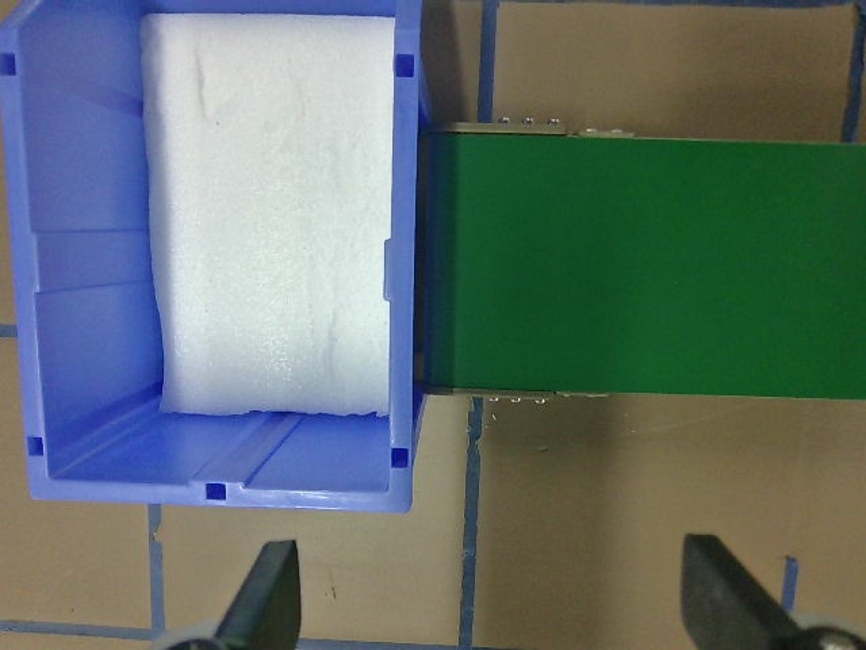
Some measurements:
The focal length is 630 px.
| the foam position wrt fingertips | 11.9 cm left; 16.9 cm up; 25.3 cm forward |
